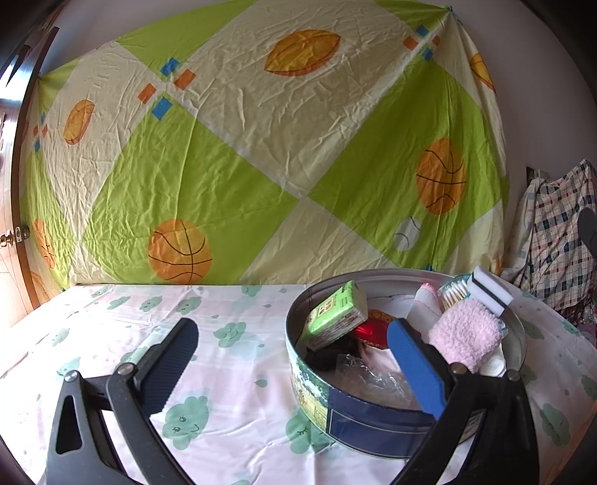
distance from camera to the round tin @ [373, 414]?
4.3 inches
Say which is nearer to the lens: the green tissue pack @ [335, 311] or the surface at [217, 75].
The green tissue pack @ [335, 311]
Tell me how far into the scene the fluffy pink cloth @ [465, 335] sits, measured from the camera.
6.4 inches
Now determine: the table @ [231, 377] or the surface at [287, 254], which is farther from the camera?
The surface at [287, 254]
Find the distance between the surface at [440, 338] and the camera.
7.0 inches
So how far is the fluffy pink cloth @ [465, 335] from the green tissue pack @ [335, 311]?
5.3 inches
Which of the surface at [126, 230] and the surface at [248, 126] is at the greater distance from the camera?
The surface at [126, 230]
does the surface at [316, 263] sit closer to the lens than the surface at [284, 431] does
Write 1 for yes and 0 for no.
0
